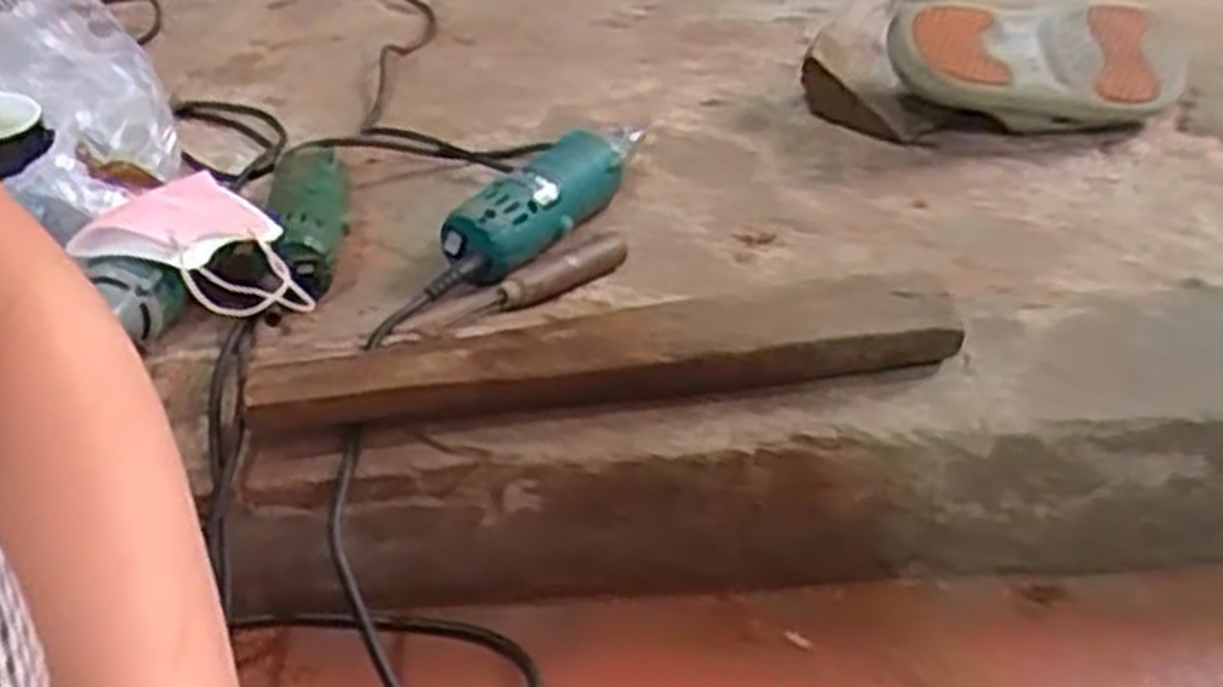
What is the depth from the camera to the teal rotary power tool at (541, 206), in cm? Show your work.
Edge pixels: (450, 262), (640, 129)
Real size across the line of sight ≈ 15.3 cm
Apparent size = sqrt((640 - 450)^2 + (262 - 129)^2) = 232 px
Focal length ≈ 1140 px
Distance = focal length * real size / apparent size = 1140 * 15.3 / 232 = 75.2 cm
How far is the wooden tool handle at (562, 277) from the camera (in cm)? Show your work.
Edge pixels: (498, 302), (628, 244)
Real size across the line of sight ≈ 8.7 cm
Apparent size = sqrt((628 - 498)^2 + (302 - 244)^2) = 142 px
Distance = focal length * real size / apparent size = 1140 * 8.7 / 142 = 69.8 cm
